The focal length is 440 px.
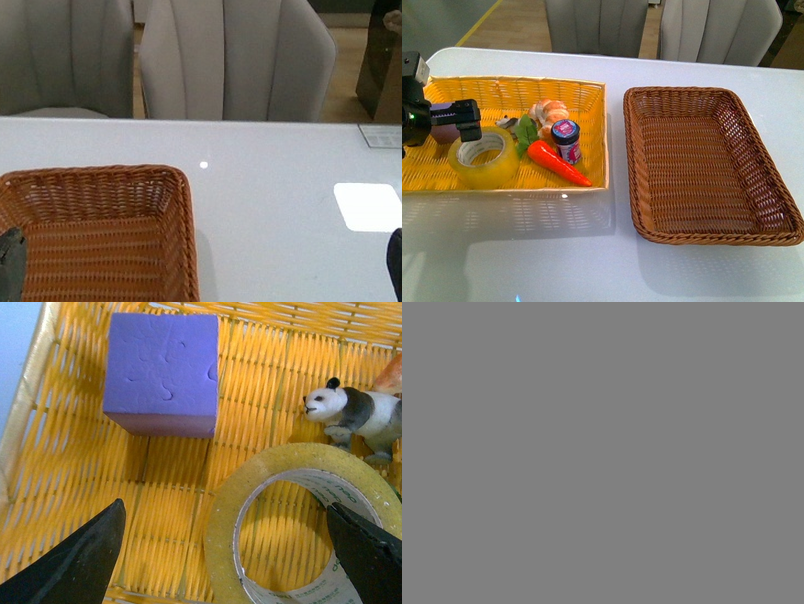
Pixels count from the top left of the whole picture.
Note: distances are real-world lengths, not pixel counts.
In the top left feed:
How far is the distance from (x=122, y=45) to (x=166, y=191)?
711 millimetres

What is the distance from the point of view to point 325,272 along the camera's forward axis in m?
0.532

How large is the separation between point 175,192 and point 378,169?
14.35 inches

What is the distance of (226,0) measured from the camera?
102.8 cm

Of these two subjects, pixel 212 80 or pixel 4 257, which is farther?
pixel 212 80

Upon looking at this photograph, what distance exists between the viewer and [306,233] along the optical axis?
0.584m

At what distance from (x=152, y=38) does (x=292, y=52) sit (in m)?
0.336

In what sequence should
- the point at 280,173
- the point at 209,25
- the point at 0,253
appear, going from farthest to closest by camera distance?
the point at 209,25, the point at 280,173, the point at 0,253

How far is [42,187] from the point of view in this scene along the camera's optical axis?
55.0cm

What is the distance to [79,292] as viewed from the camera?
0.471 metres

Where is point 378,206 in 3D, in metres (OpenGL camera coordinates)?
(0.253, -0.079, -0.644)

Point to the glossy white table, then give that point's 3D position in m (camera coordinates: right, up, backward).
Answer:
(291, 204), at (0.127, -0.075, -0.631)

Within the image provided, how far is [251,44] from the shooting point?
1.067 metres

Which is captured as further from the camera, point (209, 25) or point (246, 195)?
point (209, 25)

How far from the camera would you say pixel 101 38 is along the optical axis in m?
1.169

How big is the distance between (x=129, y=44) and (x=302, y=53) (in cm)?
45.5

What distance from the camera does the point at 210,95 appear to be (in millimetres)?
1126

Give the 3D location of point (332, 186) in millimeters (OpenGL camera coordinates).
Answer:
(197, -54, -676)
